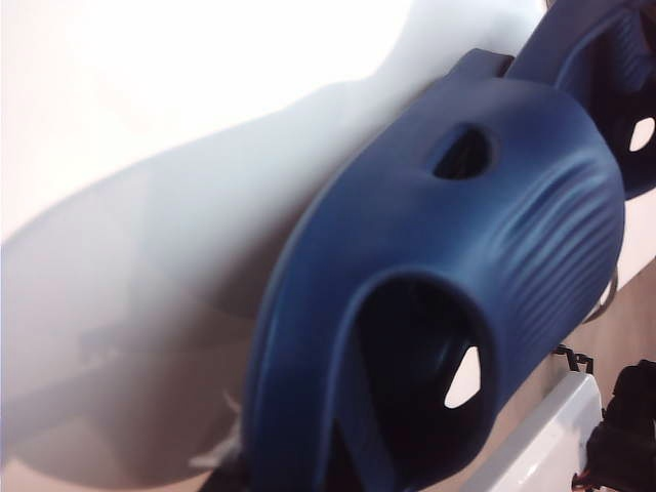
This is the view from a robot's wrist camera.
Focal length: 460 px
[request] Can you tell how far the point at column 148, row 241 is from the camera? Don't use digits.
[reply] One hundred fifty-five millimetres.
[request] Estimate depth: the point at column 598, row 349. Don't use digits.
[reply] Two thousand six hundred seventy-one millimetres.
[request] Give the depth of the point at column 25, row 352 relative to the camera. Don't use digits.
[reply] One hundred thirty-one millimetres.
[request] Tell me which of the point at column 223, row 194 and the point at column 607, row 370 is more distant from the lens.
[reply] The point at column 607, row 370.
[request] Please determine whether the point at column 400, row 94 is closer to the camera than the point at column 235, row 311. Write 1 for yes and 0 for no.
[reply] 0
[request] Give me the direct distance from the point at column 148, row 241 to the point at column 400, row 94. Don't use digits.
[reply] One hundred fifty-seven millimetres.
